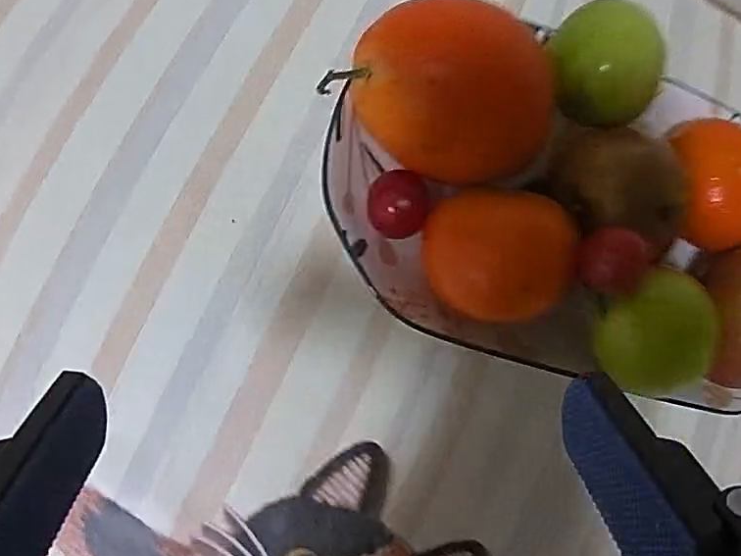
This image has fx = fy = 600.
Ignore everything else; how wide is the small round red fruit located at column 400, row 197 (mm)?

The physical width of the small round red fruit located at column 400, row 197 comes out to 25 mm.

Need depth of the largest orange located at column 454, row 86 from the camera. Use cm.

From the viewpoint of this photo, the largest orange located at column 454, row 86 is 20.6 cm away.

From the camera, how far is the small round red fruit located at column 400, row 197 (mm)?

The small round red fruit located at column 400, row 197 has a depth from the camera of 233 mm.

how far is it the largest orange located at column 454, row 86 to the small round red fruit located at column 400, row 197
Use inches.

Between the largest orange located at column 454, row 86 and the small round red fruit located at column 400, row 197, the distance is 2.0 in.

